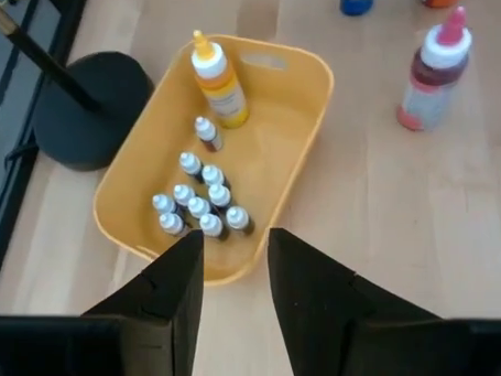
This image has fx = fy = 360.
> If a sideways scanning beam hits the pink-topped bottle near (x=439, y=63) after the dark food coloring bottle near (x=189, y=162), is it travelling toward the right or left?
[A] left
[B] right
B
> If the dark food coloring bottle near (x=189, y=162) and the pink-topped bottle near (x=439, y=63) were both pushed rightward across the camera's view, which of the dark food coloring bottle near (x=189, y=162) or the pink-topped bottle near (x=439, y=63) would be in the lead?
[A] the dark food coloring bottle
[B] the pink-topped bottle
B
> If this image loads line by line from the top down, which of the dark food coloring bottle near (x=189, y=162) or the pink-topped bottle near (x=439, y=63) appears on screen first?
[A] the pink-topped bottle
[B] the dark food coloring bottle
A
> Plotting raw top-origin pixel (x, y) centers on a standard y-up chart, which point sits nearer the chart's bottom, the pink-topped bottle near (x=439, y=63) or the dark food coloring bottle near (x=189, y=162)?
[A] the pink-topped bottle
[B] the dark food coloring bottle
A
